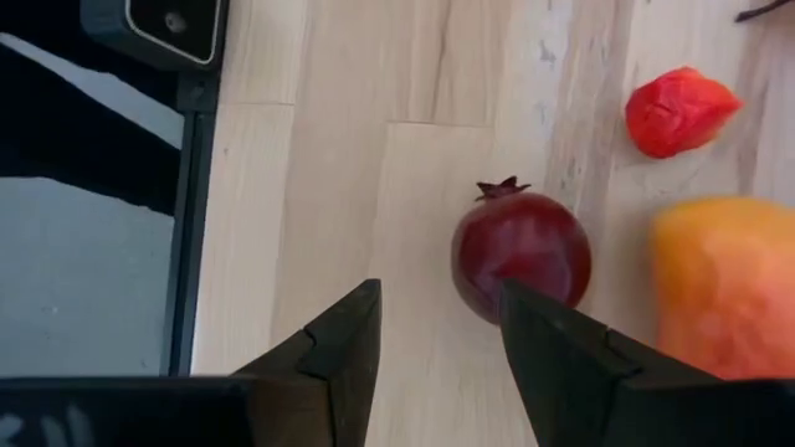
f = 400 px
Query: For the fingers to point straight at the pomegranate at (x=519, y=240), how much horizontal and vertical travel is needed (centimetres)?
Result: right 2.7, then up 0.7
Query: How far away from the viewer does the pomegranate at (x=519, y=240) sit (centimetres)?
Result: 12.7
